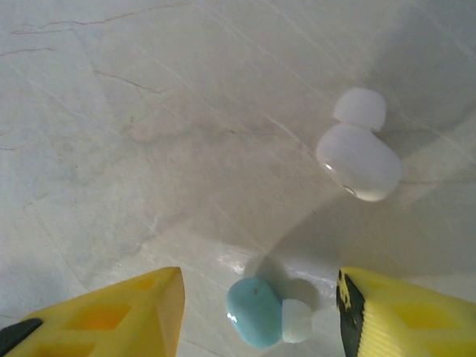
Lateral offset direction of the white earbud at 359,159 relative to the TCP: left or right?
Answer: Confirmed: right.
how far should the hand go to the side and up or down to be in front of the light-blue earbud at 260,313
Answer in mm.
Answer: The move is 0 millimeters to the right and 11 millimeters down.
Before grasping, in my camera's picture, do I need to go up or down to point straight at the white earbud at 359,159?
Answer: It's up.
